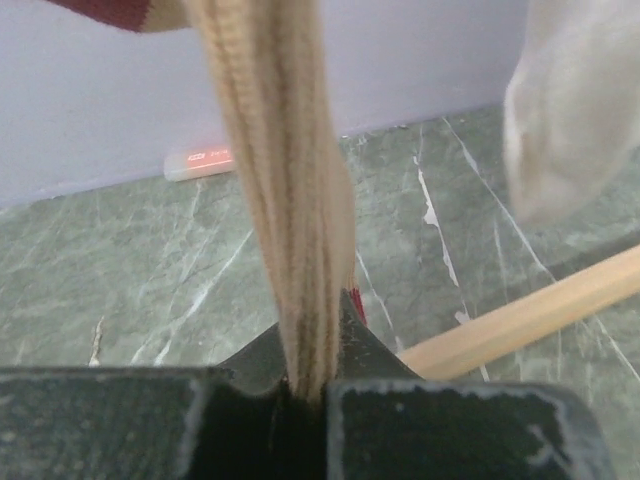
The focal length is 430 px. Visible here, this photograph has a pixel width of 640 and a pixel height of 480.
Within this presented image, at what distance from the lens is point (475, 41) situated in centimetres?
28.8

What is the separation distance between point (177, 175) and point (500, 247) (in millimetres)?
239

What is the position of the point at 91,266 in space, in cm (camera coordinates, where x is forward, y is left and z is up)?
(30.9, 15.8, -1.9)

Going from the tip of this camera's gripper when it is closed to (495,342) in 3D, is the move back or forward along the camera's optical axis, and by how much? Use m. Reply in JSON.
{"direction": "forward", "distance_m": 0.049}

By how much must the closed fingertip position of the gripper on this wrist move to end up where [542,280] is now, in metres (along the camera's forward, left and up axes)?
(0.094, -0.127, -0.005)

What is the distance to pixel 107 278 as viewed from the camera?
11.83 inches

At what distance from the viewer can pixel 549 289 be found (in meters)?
0.196

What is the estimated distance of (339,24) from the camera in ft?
0.890

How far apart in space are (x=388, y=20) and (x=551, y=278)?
188 mm

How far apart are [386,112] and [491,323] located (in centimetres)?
19.1

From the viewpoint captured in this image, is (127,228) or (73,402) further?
(127,228)

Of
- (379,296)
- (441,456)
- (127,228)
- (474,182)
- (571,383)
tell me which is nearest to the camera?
(441,456)

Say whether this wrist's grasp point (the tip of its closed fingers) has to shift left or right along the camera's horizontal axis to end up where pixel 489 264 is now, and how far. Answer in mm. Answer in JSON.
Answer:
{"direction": "right", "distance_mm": 100}

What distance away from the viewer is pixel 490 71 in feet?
1.004

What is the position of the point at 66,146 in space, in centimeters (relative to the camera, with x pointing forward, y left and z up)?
(32.7, 18.6, 6.9)

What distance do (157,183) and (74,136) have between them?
64 millimetres

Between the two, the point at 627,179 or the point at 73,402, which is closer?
the point at 73,402

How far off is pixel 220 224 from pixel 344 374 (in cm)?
24.6

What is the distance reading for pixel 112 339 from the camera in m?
0.274

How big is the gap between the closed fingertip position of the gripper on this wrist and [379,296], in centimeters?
11.4

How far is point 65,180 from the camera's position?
351 millimetres

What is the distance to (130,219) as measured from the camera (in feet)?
1.074

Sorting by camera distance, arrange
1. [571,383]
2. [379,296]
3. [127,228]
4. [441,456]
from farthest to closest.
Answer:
[127,228] > [379,296] > [571,383] > [441,456]

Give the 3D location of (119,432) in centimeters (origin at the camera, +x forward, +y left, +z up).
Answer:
(3.2, 1.5, -1.4)

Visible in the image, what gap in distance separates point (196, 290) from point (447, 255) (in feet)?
0.528

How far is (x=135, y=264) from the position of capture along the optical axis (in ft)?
0.993
